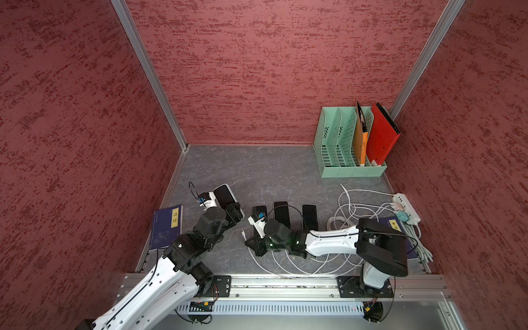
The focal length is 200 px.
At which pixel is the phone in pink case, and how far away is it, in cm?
(281, 212), 92.2 cm
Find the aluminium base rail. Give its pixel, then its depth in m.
(252, 294), 0.748 m
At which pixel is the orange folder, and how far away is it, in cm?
(361, 143), 91.6 cm
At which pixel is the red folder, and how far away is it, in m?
(378, 147), 0.950 m
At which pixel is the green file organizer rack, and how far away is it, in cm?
(337, 152), 118.6 cm
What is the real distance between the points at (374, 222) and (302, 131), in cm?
78.3
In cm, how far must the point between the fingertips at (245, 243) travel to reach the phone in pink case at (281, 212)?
22.0
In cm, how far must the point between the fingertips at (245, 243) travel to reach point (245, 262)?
9.1
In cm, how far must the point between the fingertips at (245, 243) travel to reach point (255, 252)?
9.3
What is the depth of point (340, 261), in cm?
81.6
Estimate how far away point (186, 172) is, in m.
1.109
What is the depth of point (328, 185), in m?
1.056
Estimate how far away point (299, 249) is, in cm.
61.2
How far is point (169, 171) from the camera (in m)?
1.109
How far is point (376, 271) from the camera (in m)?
0.545
